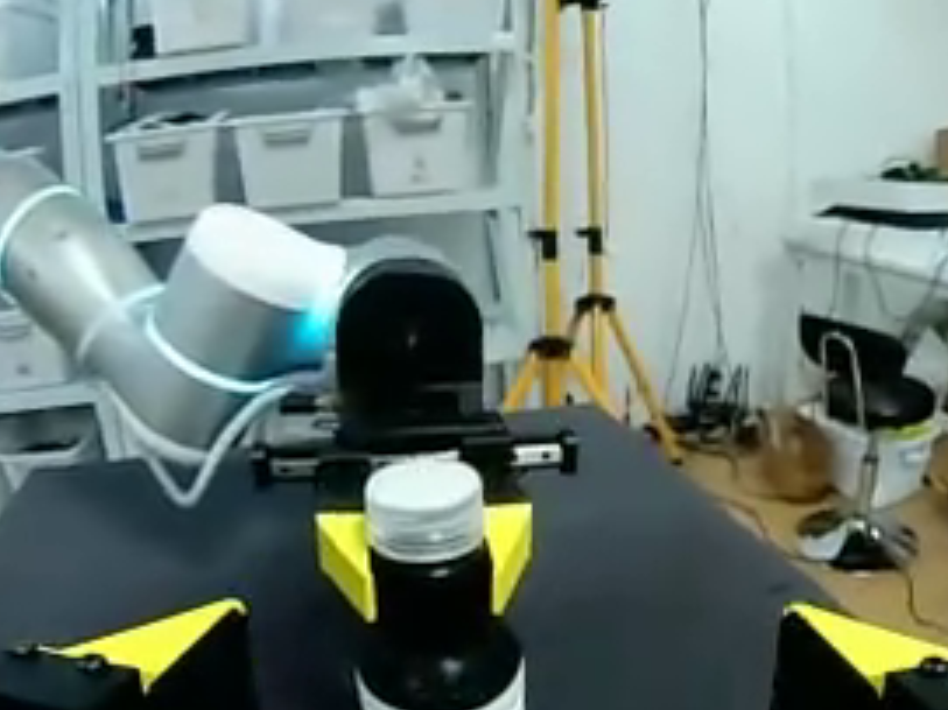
[request] Cutting away the image from the top down, is the cap located at (421, 508) gone before the bottle located at (439, 676)?
[reply] yes
[request] If the photo were a map with north at the top, would the bottle located at (439, 676) be south of the cap located at (421, 508)?
[reply] yes
